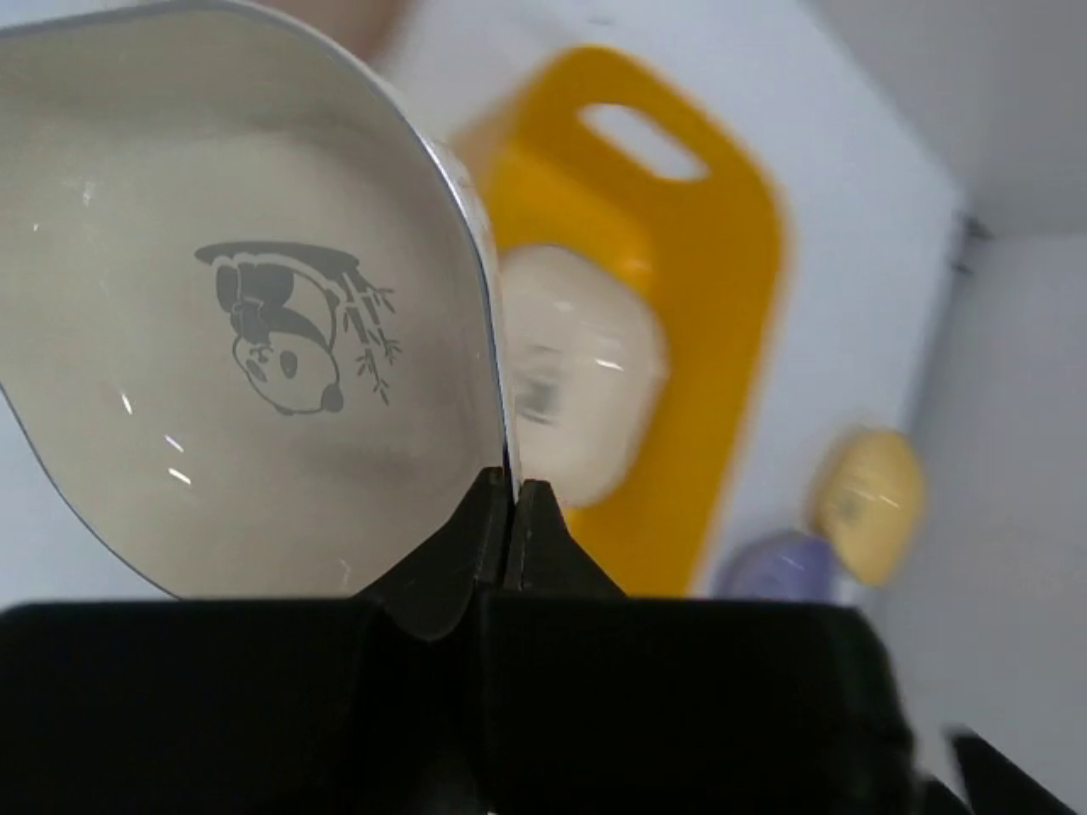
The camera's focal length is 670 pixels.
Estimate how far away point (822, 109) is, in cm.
56.4
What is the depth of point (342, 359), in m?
0.184
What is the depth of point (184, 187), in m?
0.172
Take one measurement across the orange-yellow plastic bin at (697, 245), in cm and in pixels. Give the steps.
Real size ≈ 26.1 cm
Edge pixels: (577, 49), (716, 509)
Size in the image = √((716 - 577)² + (509 - 49)²) = 481 px
